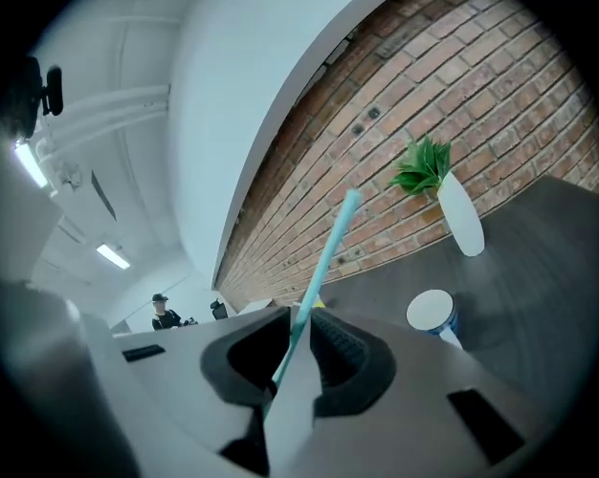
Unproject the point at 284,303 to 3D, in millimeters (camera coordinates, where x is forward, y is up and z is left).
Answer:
(1243, -587, 135)

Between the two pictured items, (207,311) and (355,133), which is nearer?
(355,133)

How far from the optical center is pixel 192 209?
4.182 feet

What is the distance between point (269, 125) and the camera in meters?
0.432

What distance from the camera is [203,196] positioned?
945 millimetres

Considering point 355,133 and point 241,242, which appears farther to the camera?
point 241,242

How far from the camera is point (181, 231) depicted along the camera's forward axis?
2.496 m

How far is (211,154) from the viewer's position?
650mm

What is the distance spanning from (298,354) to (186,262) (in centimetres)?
448.8

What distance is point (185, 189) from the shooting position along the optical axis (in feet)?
3.900

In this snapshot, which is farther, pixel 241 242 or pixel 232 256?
pixel 232 256

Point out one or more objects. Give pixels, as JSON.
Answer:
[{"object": "teal straw", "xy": [324, 259]}]

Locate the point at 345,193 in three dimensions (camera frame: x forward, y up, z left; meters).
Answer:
(0.501, 0.167, -0.170)

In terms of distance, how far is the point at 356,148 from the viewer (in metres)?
0.406

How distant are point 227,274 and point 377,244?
6.919 feet

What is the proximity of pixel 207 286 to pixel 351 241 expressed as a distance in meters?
4.220

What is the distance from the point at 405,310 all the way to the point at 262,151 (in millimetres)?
727

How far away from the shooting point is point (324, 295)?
0.660 m
